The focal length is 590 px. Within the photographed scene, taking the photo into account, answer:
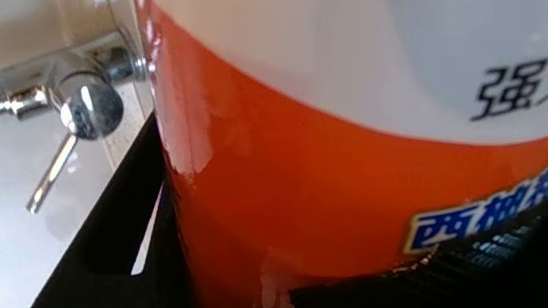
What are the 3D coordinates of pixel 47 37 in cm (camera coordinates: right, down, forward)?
(-19.5, -10.1, 50.0)

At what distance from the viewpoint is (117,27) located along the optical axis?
1.653 ft

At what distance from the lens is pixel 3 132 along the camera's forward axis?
527 mm

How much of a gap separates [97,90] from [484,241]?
1.260ft

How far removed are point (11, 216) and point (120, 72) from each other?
20.8cm

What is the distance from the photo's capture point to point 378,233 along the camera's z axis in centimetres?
7.0

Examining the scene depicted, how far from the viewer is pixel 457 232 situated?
7.2 cm

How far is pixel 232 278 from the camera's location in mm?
82

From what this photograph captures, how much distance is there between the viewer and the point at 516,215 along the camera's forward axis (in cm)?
7.4

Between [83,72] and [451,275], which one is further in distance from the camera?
[83,72]

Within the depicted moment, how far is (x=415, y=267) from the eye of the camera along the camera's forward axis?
7.5 centimetres

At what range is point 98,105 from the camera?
0.420 metres

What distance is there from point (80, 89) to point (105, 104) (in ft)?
0.069

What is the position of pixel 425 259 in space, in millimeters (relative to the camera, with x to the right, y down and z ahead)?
(19, 13, 74)

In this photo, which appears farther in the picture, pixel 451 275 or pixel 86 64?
pixel 86 64

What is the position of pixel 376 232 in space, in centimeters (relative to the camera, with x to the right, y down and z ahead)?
(1.2, 0.9, 7.0)

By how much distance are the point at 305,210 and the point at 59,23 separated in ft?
1.593

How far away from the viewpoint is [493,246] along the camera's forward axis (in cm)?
7.7

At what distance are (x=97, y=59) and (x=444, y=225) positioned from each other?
435 millimetres
